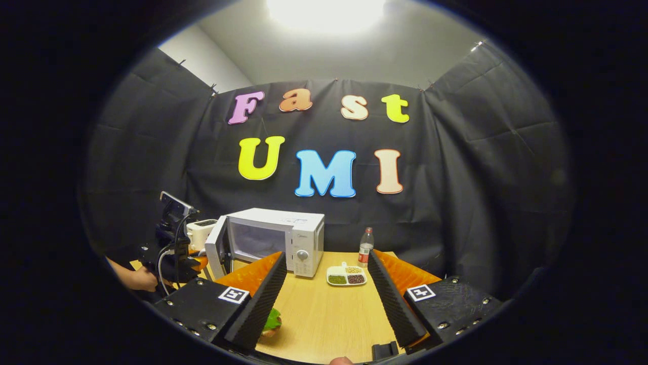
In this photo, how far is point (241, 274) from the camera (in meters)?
0.091

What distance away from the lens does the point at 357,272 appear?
1.896 ft

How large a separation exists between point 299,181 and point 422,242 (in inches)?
34.07

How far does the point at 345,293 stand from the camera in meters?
0.442

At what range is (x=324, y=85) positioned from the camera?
1.000 m

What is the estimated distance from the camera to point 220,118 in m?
1.001

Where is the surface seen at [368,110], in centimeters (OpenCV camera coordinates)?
(28.5, -57.6, 95.6)

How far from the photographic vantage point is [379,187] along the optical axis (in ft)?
2.971

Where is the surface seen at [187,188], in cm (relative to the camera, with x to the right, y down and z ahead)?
(-109.7, 2.1, 94.2)

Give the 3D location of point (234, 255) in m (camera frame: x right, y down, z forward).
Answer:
(-0.410, 0.350, 0.580)

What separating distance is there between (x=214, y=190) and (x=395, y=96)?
1508 millimetres

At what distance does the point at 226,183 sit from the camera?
3.102 feet

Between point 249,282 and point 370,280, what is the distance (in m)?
0.609

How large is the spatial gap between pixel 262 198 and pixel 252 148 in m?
0.378

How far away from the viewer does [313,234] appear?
54.0cm

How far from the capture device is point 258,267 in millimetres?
106

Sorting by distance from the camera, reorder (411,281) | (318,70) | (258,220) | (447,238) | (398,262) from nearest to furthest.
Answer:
1. (411,281)
2. (398,262)
3. (258,220)
4. (447,238)
5. (318,70)

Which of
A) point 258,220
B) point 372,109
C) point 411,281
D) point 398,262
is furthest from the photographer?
point 372,109

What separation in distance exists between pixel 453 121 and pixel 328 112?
0.823 metres

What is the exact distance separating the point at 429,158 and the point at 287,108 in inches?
40.06

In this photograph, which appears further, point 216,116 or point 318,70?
point 318,70

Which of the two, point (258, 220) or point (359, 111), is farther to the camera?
point (359, 111)

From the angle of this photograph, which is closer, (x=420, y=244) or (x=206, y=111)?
(x=420, y=244)
